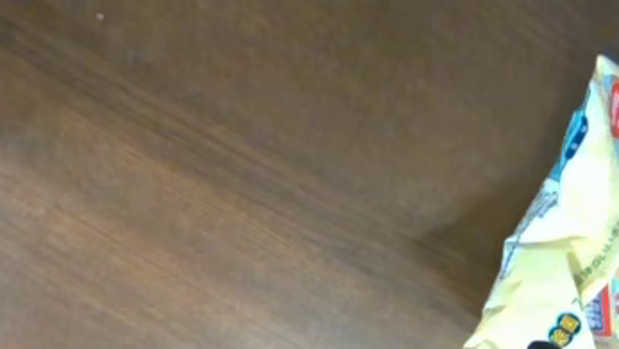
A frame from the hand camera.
> For the log: distance between the surface at (267,122) and the surface at (265,110)? Roughly is fine. Tell me briefly.
The surface at (267,122) and the surface at (265,110) sit about 7 mm from each other.
> What distance is the surface at (267,122) from the camera at? Roughly is fine. Tell me briefly.
Along the camera's viewing axis, the surface at (267,122) is 344 mm out.
> How much distance separates the camera from the surface at (439,27)? Roughly is fine. Tell me briefly.
The surface at (439,27) sits 354 mm from the camera.
